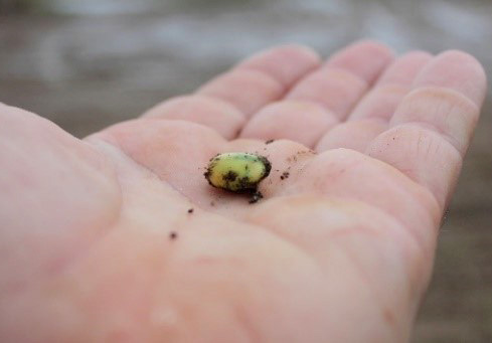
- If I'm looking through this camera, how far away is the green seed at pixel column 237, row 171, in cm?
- I'd estimate 19.3 centimeters.
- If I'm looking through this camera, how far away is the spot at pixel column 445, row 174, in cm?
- I'd estimate 18.3 centimeters.
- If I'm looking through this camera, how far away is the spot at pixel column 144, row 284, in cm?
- I'd estimate 16.1 centimeters.
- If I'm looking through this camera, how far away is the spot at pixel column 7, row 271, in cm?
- I'd estimate 16.1 centimeters.
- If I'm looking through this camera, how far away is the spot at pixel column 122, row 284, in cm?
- I'd estimate 16.1 centimeters.
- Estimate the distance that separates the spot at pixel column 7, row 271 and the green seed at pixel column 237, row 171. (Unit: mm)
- The distance is about 54 millimeters.
